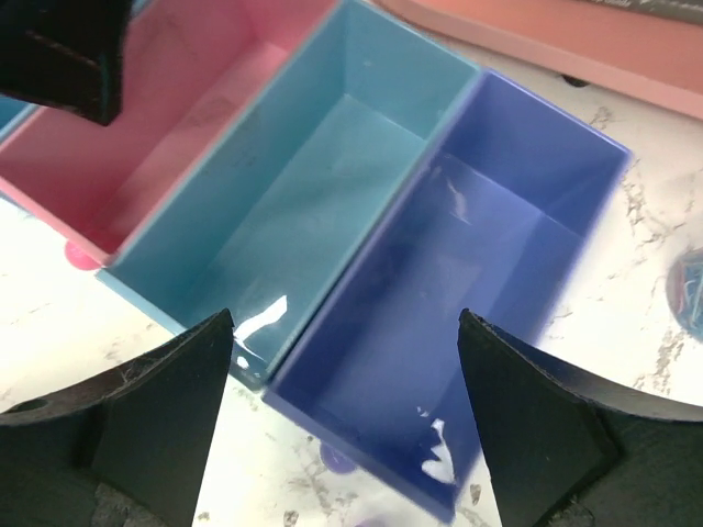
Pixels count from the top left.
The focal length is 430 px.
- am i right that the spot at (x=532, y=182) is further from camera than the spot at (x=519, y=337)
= Yes.
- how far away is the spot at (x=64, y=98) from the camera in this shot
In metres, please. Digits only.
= 0.173
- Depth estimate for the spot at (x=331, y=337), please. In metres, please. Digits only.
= 0.225
